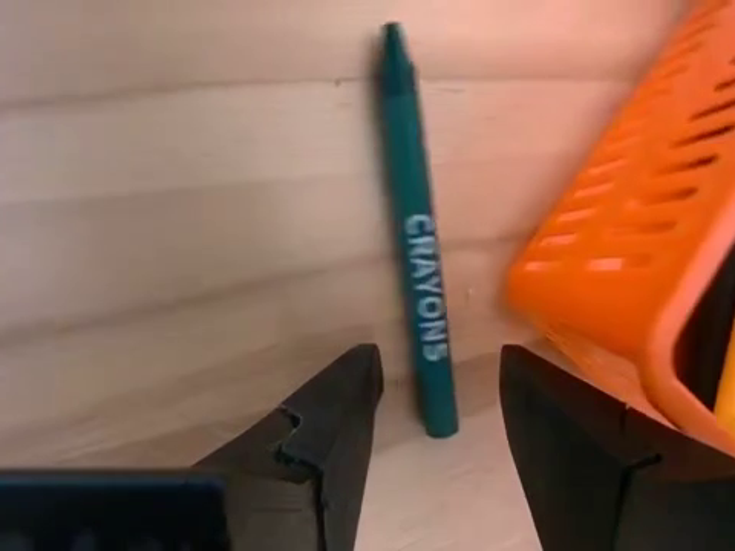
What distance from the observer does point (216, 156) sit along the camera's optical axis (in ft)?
0.315

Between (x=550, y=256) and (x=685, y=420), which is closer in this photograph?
(x=685, y=420)

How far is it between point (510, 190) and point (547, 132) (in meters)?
0.018

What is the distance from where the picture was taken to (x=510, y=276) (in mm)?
116

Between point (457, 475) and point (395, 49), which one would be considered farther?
point (457, 475)

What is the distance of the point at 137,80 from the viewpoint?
0.091m

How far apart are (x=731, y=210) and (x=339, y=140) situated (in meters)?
0.071

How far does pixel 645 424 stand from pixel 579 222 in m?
0.051

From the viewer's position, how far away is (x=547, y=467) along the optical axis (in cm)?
8.0

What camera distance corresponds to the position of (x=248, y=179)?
98mm

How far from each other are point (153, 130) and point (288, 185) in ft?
0.085

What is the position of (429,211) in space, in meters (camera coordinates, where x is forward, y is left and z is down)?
(0.101, -0.013, -0.013)

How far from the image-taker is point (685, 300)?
70mm

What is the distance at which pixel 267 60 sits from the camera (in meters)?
0.098

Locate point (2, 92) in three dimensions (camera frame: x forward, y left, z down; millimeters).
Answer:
(85, 60, -30)

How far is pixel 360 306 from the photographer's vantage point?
0.107 meters

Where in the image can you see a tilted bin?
(674,247)
